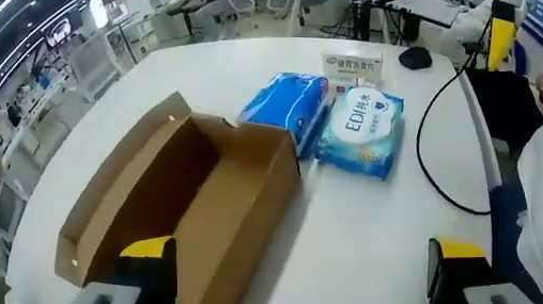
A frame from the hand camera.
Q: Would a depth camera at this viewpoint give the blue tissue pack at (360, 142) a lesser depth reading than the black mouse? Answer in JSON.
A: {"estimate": "yes"}
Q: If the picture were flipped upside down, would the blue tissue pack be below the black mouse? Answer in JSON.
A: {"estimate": "no"}
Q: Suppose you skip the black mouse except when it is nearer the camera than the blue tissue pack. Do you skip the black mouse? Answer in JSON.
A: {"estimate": "yes"}
